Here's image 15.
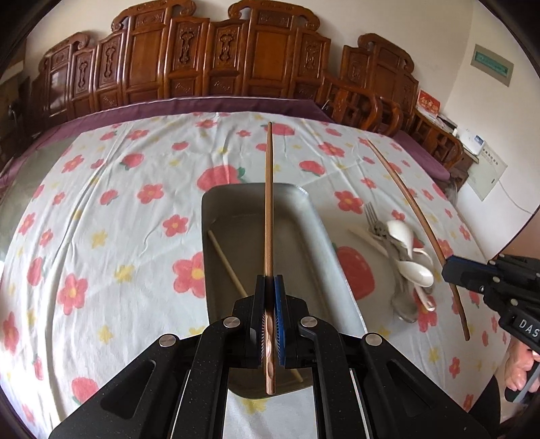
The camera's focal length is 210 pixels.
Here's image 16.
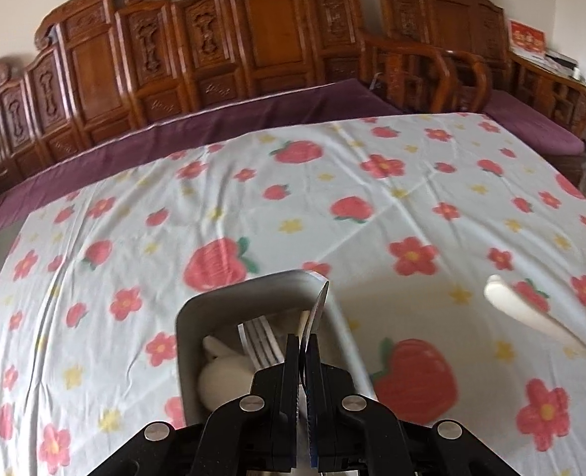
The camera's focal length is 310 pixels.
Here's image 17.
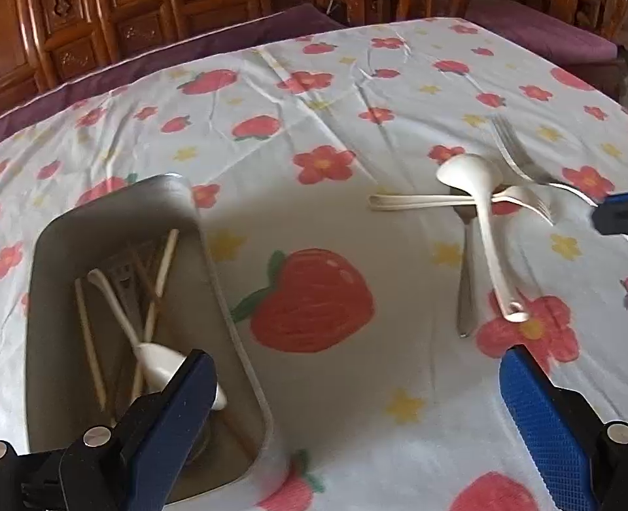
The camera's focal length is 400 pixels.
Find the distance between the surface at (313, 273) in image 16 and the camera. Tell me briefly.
Roughly 234 millimeters from the viewpoint.
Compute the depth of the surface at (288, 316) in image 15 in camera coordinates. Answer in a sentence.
That's 84 millimeters.
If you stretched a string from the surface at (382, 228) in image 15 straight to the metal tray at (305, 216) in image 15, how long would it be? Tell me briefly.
Looks like 146 millimeters.
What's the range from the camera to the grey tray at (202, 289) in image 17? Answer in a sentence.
Its depth is about 262 millimeters.
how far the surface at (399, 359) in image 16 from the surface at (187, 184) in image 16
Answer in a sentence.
I get 384 millimeters.
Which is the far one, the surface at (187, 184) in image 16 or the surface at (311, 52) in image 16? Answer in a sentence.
It would be the surface at (311, 52) in image 16.
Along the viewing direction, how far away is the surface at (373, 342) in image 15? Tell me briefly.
Looks like 63 millimeters.
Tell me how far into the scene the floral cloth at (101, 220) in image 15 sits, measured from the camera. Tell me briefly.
Around 227 millimeters.
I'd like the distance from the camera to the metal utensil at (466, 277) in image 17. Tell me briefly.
248 millimeters, roughly.
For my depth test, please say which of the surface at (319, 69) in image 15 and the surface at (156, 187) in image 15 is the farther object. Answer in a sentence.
My answer is the surface at (319, 69) in image 15.
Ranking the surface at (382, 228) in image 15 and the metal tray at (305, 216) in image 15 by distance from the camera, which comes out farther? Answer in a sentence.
My answer is the surface at (382, 228) in image 15.
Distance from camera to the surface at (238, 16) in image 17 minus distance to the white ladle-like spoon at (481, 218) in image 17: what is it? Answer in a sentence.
It's 785 millimeters farther away.
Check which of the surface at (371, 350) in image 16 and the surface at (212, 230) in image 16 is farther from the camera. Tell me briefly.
The surface at (212, 230) in image 16, by depth.
